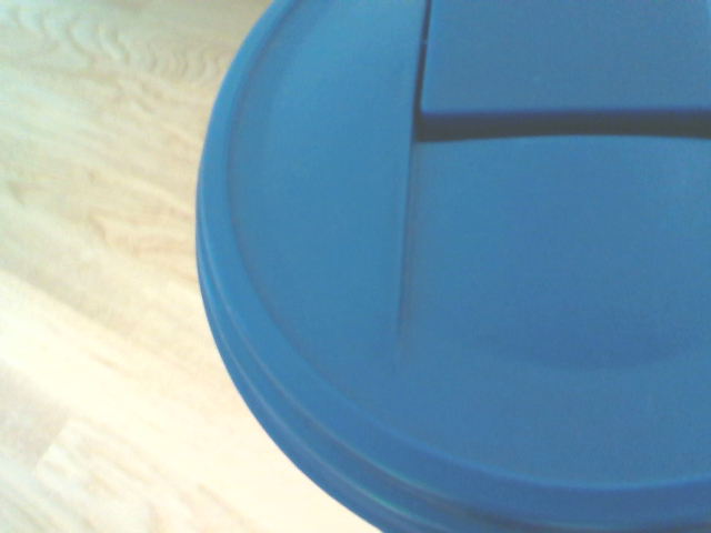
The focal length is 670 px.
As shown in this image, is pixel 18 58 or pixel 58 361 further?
pixel 18 58

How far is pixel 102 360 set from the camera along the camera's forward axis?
455 mm

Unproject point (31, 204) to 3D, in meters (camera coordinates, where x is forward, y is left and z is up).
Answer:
(0.527, 0.252, 0.043)

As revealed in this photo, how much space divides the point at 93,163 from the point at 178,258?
122mm

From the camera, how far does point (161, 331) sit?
17.89 inches

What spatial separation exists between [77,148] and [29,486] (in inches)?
10.21

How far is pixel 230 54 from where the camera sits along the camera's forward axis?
0.546m

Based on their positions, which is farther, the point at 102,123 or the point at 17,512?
the point at 102,123

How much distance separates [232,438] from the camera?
41.3 centimetres

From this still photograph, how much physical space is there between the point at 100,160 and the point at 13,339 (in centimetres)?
14.9

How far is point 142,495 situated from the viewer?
1.346 ft

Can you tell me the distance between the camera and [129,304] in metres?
0.469

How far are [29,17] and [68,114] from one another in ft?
0.493

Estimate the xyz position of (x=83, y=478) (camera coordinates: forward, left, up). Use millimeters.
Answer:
(423, 170, -136)

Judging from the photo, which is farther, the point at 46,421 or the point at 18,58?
the point at 18,58

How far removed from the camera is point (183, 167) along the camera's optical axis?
1.669 feet

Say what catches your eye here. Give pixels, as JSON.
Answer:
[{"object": "blue lid", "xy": [467, 267]}]

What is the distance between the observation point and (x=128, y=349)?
17.90 inches
